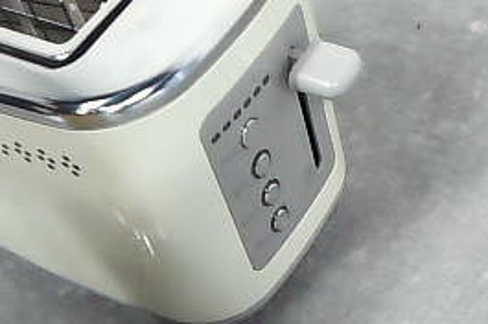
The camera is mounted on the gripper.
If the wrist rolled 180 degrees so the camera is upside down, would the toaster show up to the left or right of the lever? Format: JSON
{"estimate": "right"}
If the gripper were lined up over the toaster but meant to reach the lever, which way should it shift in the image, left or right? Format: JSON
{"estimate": "right"}
